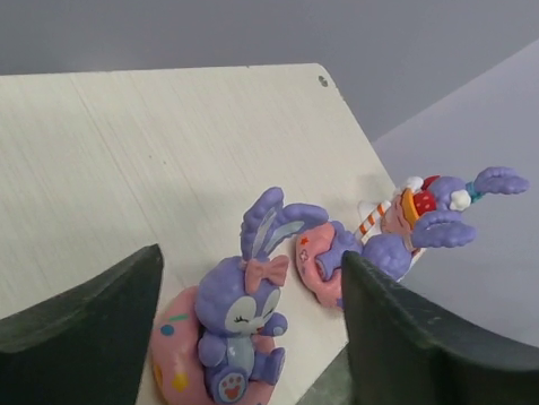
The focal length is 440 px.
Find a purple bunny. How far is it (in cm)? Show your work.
Position in the image: (237, 295)
Opposite edges: (217, 401), (282, 190)
Apparent span = sqrt((282 - 217)^2 + (401 - 190)^2) = 221 px
True span ≈ 8.3 cm
Depth = focal length * true span / apparent span = 440 * 8.3 / 221 = 16.5 cm
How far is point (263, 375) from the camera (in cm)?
18.5
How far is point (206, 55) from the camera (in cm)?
53.3
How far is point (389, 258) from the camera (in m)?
0.249
